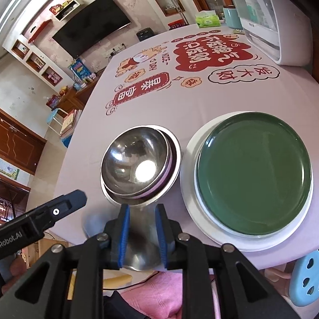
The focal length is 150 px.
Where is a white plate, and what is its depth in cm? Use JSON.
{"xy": [190, 196], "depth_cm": 20.6}
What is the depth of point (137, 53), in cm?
63.2
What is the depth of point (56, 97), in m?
2.120
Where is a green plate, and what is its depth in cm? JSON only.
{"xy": [254, 177], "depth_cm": 15.8}
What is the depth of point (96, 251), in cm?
6.5
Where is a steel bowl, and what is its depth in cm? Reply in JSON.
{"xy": [138, 169], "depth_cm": 24.5}
